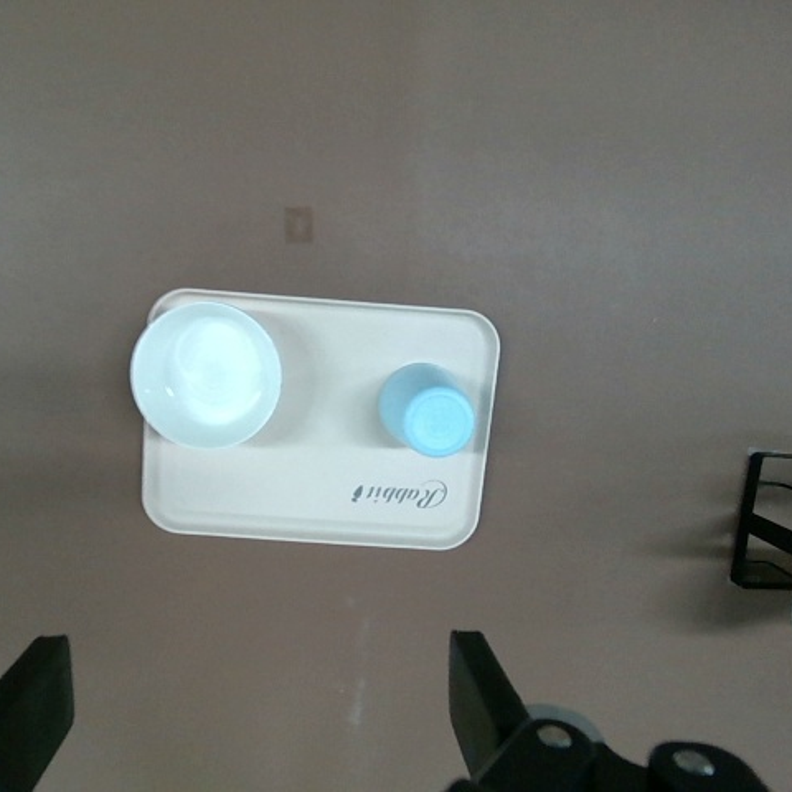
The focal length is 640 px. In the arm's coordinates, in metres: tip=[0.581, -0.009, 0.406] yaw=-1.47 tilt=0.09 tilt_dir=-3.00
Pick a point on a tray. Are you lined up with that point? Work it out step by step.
Tray: pixel (322, 477)
Where the gripper would land: (290, 389)
Gap right in the image: about 0.027 m
Gap up in the image: about -0.082 m
Image right, in the arm's axes = (cos(yaw), sin(yaw)) = (cos(-1.47), sin(-1.47)) = (0.101, -0.995)
Image up, in the arm's axes = (-sin(yaw), cos(yaw)) = (0.995, 0.101)
Move = gap right * image right + gap up * image up = 0.027 * (0.101, -0.995) + (-0.082) * (0.995, 0.101) = (-0.079, -0.035) m
Goal = tip + move = (0.581, -0.009) + (-0.079, -0.035) = (0.502, -0.044) m
Length of the move = sqrt((-0.079)^2 + (-0.035)^2) = 0.086 m
Lined up (within 0.02 m)? 0.086 >= 0.02, so no
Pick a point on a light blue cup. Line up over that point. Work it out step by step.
Light blue cup: pixel (424, 408)
Where the gripper would land: (290, 389)
Gap right in the image: about 0.104 m
Gap up in the image: about -0.004 m
Image right, in the arm's axes = (cos(yaw), sin(yaw)) = (cos(-1.47), sin(-1.47)) = (0.101, -0.995)
Image up, in the arm's axes = (-sin(yaw), cos(yaw)) = (0.995, 0.101)
Move = gap right * image right + gap up * image up = 0.104 * (0.101, -0.995) + (-0.004) * (0.995, 0.101) = (0.007, -0.104) m
Goal = tip + move = (0.581, -0.009) + (0.007, -0.104) = (0.588, -0.113) m
Length of the move = sqrt(0.007^2 + (-0.104)^2) = 0.104 m
Already lined up (within 0.02 m)? 0.104 >= 0.02, so no
